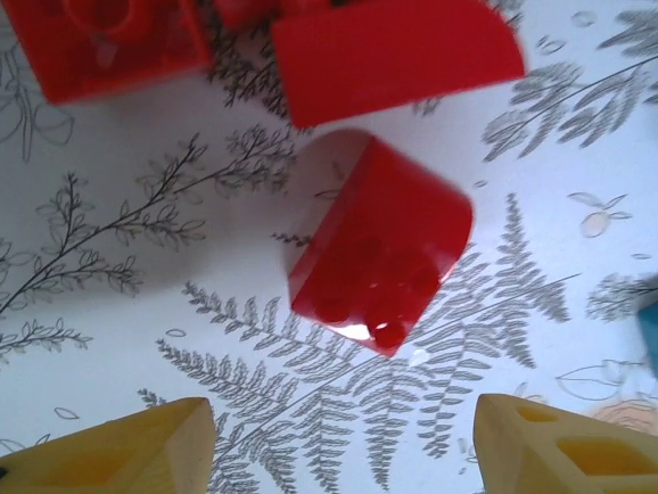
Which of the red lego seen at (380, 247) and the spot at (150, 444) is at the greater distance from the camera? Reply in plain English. That would be the red lego seen at (380, 247).
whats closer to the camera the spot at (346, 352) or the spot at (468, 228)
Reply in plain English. The spot at (468, 228) is closer to the camera.
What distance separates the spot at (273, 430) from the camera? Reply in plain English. Roughly 14.3 centimetres from the viewpoint.
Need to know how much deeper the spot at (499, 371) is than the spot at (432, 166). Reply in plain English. I'd say 2.4 centimetres.
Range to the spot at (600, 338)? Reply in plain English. Maybe 14.7 centimetres.
